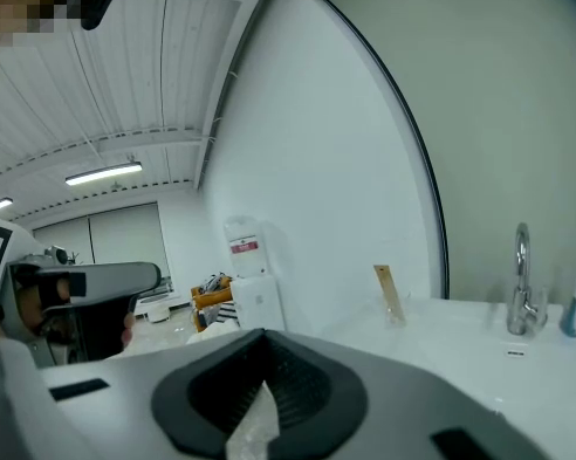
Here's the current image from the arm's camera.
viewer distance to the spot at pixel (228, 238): 124.0 cm
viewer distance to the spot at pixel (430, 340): 30.6 cm
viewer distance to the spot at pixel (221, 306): 162.4 cm
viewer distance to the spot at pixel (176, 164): 301.9 cm
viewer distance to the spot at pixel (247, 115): 134.3 cm
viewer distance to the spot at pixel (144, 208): 331.1 cm
